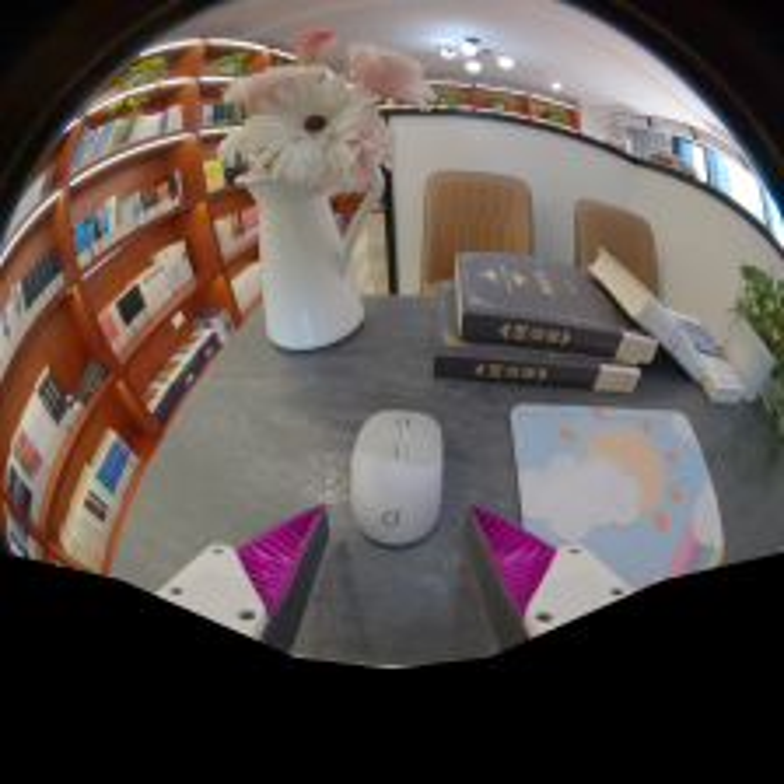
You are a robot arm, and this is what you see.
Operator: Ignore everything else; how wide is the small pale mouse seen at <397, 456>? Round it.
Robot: 6 centimeters.
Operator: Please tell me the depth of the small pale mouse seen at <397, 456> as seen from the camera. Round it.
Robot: 20 centimeters.
